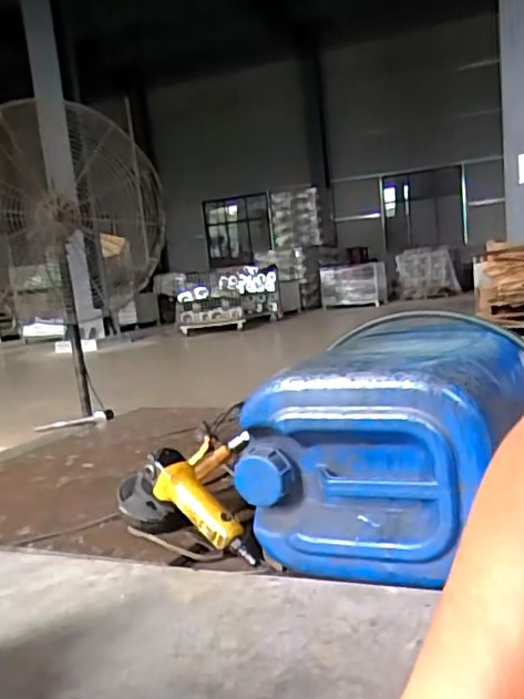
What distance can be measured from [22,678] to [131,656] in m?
0.093

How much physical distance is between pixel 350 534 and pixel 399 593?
0.257ft

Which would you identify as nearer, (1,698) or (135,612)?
(1,698)

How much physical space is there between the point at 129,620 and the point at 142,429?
0.909m

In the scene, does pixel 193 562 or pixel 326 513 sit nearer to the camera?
pixel 326 513

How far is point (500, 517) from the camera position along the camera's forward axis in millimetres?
297

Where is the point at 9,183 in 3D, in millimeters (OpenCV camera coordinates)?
(-834, -546, 2199)

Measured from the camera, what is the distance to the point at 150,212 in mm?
2389

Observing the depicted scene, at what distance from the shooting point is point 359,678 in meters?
0.494

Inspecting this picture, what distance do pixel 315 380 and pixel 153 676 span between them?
31.9 cm

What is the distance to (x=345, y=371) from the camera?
667 mm

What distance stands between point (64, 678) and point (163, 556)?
0.243 m

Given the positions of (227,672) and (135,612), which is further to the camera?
(135,612)

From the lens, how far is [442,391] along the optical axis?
610 mm

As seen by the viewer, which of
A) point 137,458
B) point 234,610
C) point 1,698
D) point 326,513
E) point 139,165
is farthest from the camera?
point 139,165

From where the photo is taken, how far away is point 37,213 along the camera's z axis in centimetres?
231.4

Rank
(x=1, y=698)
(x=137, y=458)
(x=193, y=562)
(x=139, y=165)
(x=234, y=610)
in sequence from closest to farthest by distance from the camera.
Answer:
(x=1, y=698)
(x=234, y=610)
(x=193, y=562)
(x=137, y=458)
(x=139, y=165)

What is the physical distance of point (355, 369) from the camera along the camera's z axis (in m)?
0.673

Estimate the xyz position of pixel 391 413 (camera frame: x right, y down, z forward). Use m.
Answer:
(0.129, 0.064, 0.629)

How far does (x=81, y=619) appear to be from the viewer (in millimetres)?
656

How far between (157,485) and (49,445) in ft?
2.329

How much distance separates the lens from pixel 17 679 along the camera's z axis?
55.4 cm

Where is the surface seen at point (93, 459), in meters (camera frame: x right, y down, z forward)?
(-0.339, 0.223, 1.299)
